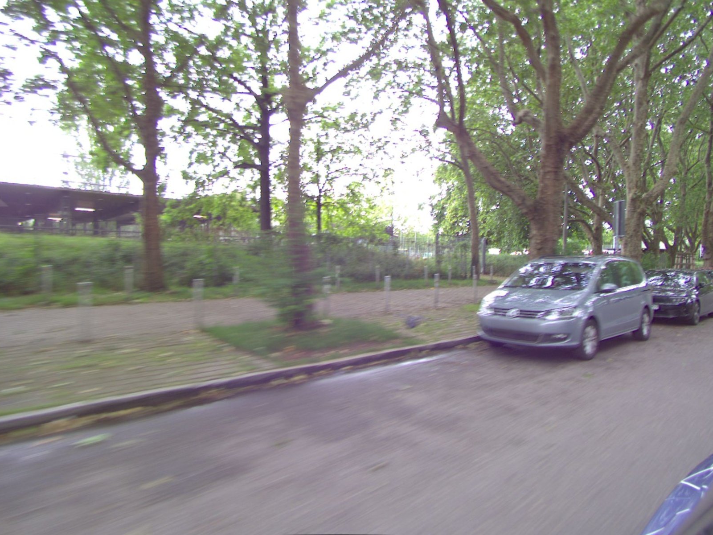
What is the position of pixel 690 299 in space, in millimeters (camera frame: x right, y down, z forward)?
(8573, 789, 11708)

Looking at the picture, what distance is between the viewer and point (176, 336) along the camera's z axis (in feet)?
23.8

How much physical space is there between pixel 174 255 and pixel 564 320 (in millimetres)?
14619

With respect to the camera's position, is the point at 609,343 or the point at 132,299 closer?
the point at 609,343

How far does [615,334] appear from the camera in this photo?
803cm

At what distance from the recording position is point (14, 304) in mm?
9444

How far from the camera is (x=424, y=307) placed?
40.3 ft

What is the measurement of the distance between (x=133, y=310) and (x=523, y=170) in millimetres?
33775

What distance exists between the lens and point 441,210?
52.7 m

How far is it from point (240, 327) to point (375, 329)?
7.93 ft

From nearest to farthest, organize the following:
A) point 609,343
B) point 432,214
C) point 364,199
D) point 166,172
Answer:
point 609,343 < point 166,172 < point 364,199 < point 432,214

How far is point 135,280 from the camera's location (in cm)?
1323

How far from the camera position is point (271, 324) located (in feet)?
25.2

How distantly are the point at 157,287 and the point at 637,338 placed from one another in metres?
11.9

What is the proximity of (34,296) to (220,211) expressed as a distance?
20.2m

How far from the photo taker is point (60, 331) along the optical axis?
23.8 feet

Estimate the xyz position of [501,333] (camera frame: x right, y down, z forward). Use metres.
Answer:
(2.45, 1.07, 7.62)

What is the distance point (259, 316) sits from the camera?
938 centimetres

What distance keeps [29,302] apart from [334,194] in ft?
78.5

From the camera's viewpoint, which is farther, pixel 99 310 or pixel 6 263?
pixel 6 263

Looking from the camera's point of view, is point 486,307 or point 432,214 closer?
point 486,307

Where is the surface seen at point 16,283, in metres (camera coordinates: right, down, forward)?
(-8.96, 0.41, 11.33)

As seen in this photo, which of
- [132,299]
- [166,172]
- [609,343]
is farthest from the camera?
[166,172]
